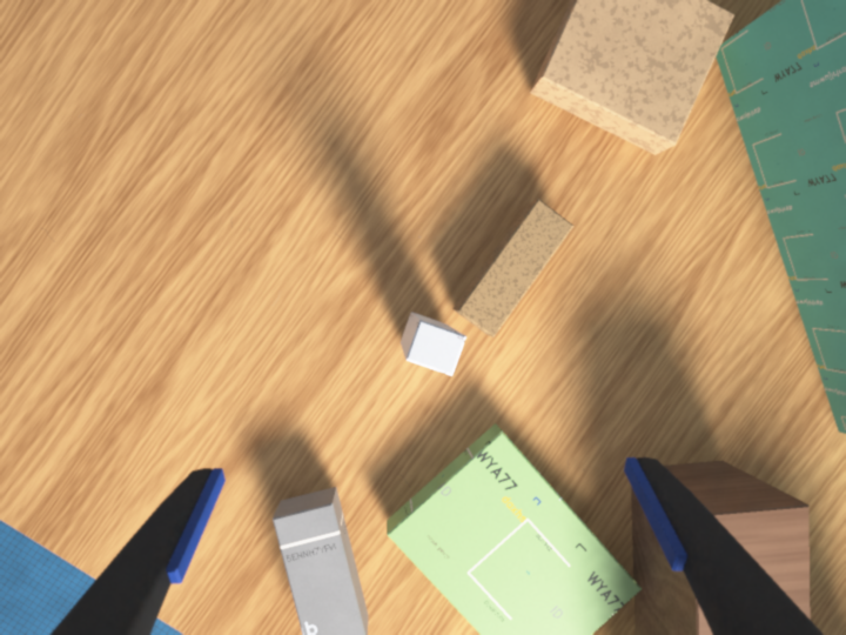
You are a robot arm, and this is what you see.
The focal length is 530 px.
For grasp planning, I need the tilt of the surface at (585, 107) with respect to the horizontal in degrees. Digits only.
89
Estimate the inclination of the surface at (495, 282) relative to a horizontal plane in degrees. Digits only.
0
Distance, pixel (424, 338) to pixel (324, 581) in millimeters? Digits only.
143
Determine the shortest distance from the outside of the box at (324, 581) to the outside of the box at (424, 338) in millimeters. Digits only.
85
